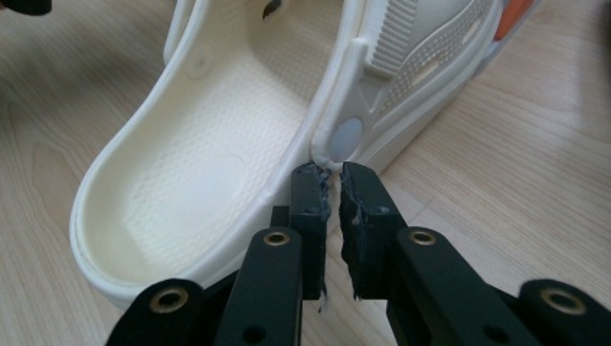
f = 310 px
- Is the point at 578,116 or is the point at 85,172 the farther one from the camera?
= point at 85,172
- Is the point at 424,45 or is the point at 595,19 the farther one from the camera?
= point at 595,19
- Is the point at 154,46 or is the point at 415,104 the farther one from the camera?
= point at 154,46
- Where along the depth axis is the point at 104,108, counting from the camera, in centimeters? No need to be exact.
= 21
